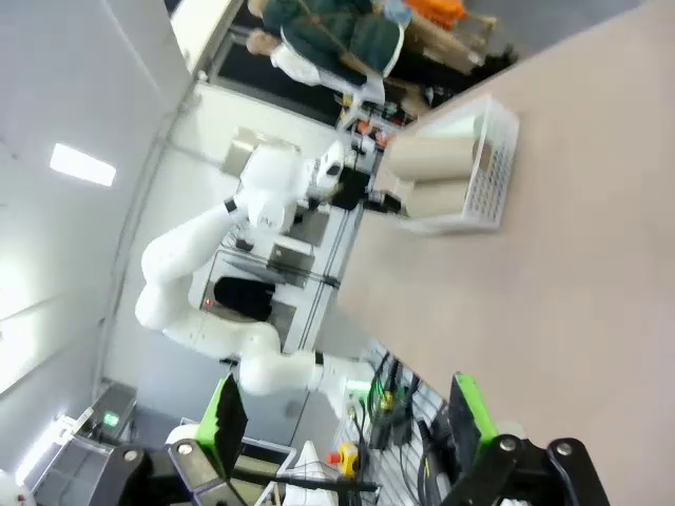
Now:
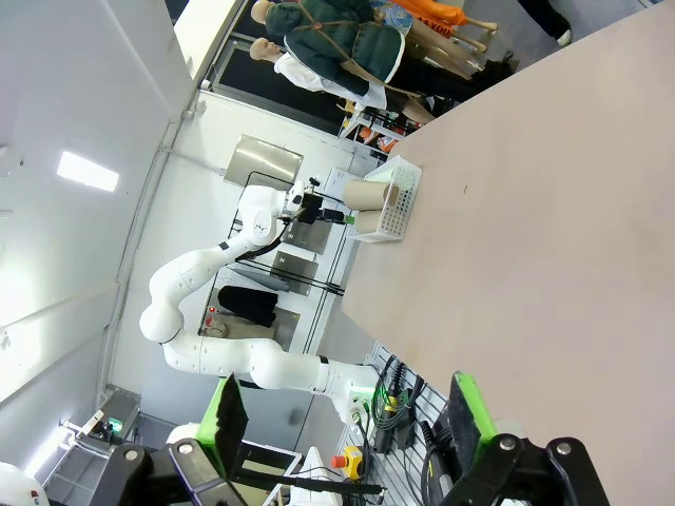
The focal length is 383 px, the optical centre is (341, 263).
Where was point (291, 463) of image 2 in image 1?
[286, 458]
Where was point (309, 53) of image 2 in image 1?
[306, 45]
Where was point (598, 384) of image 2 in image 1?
[601, 385]
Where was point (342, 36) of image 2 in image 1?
[340, 28]
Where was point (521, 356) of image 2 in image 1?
[521, 355]
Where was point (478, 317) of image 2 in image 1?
[477, 314]
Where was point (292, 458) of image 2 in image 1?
[287, 452]
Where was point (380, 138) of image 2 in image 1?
[378, 132]
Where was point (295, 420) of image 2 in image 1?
[291, 412]
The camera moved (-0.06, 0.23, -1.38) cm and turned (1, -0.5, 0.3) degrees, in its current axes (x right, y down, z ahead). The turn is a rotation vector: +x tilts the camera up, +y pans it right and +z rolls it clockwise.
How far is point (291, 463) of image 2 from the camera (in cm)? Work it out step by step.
Match in image 1: (286, 458)
Lens distortion: too large to triangulate
Estimated depth ≈ 107.1 cm
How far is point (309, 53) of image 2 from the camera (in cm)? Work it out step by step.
Match in image 1: (306, 45)
Lens distortion: too large to triangulate
Estimated depth ≈ 187.0 cm
